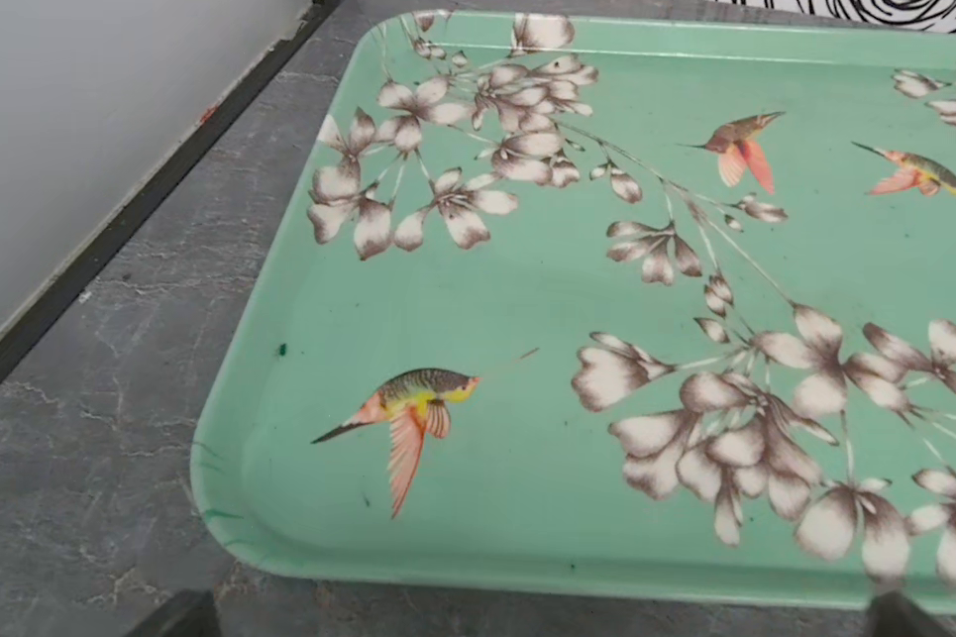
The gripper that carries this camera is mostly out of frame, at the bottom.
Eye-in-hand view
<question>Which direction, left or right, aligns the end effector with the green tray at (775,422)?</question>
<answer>right</answer>
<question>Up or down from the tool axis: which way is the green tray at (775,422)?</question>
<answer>down</answer>
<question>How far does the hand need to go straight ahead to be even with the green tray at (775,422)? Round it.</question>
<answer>12 cm</answer>
